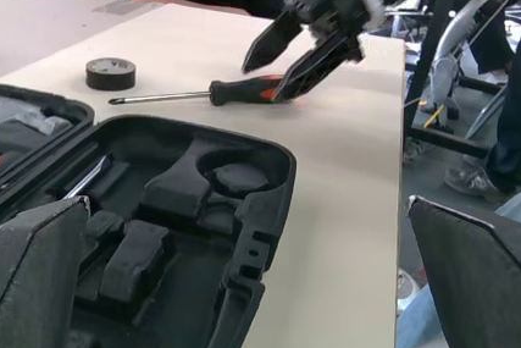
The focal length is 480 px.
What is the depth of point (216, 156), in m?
0.323
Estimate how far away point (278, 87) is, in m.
0.438
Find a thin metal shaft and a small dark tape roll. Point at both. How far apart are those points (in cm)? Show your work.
Thin metal shaft: at (195, 94), depth ≈ 45.9 cm
Small dark tape roll: at (106, 73), depth ≈ 46.4 cm
Gap across the image ≈ 8.9 cm
Depth gap = 46.4 - 45.9 = 0.5 cm
Straight-line distance = sqrt(gap across the image^2 + depth gap^2) = sqrt(8.9^2 + 0.5^2) = 8.9 cm
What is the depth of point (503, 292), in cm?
7.2
